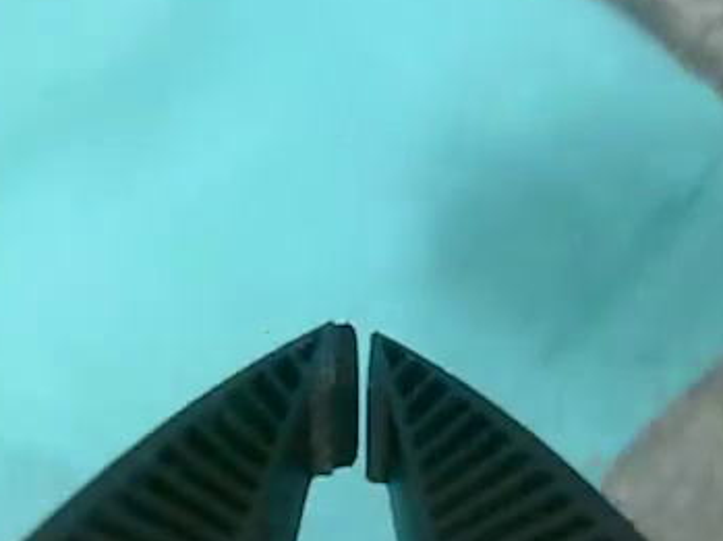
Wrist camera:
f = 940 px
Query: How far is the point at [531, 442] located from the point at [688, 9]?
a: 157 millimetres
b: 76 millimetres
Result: b
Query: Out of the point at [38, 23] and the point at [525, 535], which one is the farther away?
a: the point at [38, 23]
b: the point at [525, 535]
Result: a
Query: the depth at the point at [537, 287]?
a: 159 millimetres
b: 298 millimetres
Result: a
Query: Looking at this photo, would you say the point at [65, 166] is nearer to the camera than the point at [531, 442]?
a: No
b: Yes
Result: a
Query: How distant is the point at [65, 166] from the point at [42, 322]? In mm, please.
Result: 27 millimetres
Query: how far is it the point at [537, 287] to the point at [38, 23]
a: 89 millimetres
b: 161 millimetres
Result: a
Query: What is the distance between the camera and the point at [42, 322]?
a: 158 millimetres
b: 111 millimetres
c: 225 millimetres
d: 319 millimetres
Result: a
